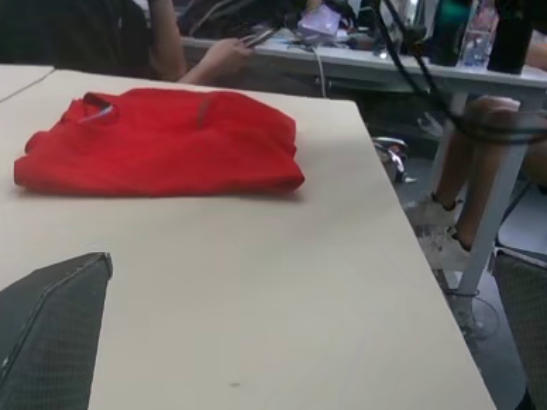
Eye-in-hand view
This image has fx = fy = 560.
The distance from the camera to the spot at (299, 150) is 21.1 in.
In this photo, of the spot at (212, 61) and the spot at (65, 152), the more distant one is the spot at (212, 61).
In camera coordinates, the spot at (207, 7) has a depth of 17.9 in.
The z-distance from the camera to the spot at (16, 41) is 34.2 in.
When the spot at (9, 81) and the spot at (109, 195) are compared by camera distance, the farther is the spot at (9, 81).
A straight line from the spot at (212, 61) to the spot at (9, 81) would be 16.5 in long.
